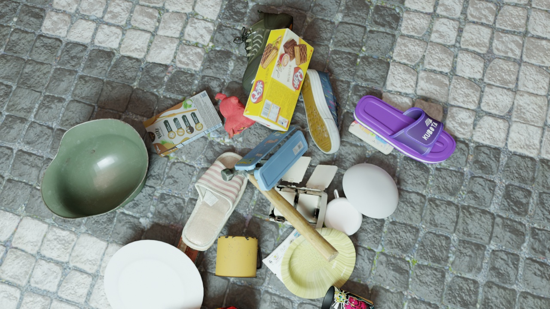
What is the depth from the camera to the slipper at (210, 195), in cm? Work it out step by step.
Edge pixels: (240, 155), (186, 244)
True span parallel to the image plane ≈ 25.6 cm
Apparent span = √((240 − 186)² + (244 − 155)²) = 104 px
Focal length ≈ 390 px
Distance = focal length × true span ÷ apparent span = 390 × 25.6 ÷ 104 = 96.0 cm
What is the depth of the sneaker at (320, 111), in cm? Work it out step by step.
Edge pixels: (313, 69), (330, 154)
True span parallel to the image plane ≈ 22.4 cm
Apparent span = √((330 − 313)² + (154 − 69)²) = 87 px
Distance = focal length × true span ÷ apparent span = 390 × 22.4 ÷ 87 = 100.4 cm
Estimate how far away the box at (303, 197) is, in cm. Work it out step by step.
Edge pixels: (308, 157), (290, 225)
True span parallel to the image plane ≈ 17.4 cm
Apparent span = √((308 − 290)² + (225 − 157)²) = 70 px
Distance = focal length × true span ÷ apparent span = 390 × 17.4 ÷ 70 = 96.9 cm
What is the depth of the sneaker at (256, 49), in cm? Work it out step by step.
Edge pixels: (291, 15), (243, 87)
True span parallel to the image plane ≈ 23.2 cm
Apparent span = √((291 − 243)² + (87 − 15)²) = 87 px
Distance = focal length × true span ÷ apparent span = 390 × 23.2 ÷ 87 = 104.0 cm
